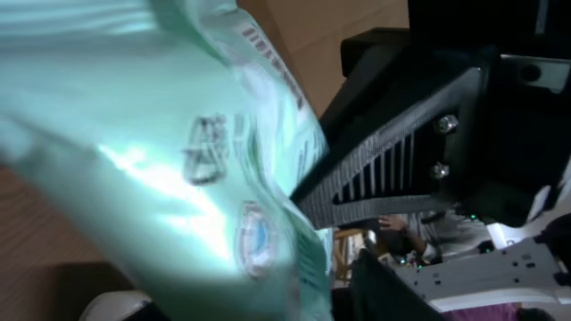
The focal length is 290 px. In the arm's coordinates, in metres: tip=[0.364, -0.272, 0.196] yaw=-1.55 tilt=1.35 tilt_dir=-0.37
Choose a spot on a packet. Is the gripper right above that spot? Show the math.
Packet: pixel (173, 108)
Going straight down, the gripper lands: left of the image
Offset right in the image ~ -0.061 m, ignoring height (the point only appears right of the landing spot because of the viewpoint)
Offset up in the image ~ 0.008 m
Image right, in the arm's axes = (cos(yaw), sin(yaw)) = (cos(-1.55), sin(-1.55)) = (0.021, -1.000)
Image up, in the arm's axes = (-sin(yaw), cos(yaw)) = (1.000, 0.021)
Move = offset right * image right + offset up * image up = -0.061 * (0.021, -1.000) + 0.008 * (1.000, 0.021) = (0.007, 0.061) m
New position = tip + move = (0.364, -0.272) + (0.007, 0.061) = (0.371, -0.211) m
Distance to move = sqrt(0.007**2 + 0.061**2) = 0.061 m
Lined up (within 0.02 m)? 0.061 >= 0.02, so no
